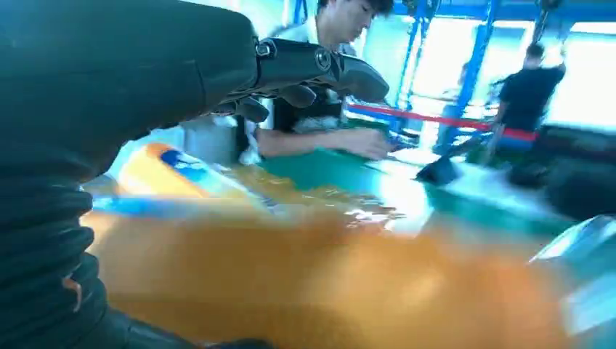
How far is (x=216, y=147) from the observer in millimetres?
1097

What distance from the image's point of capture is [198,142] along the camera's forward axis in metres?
1.083

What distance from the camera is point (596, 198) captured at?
62.9 centimetres

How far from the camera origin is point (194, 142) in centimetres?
108.4
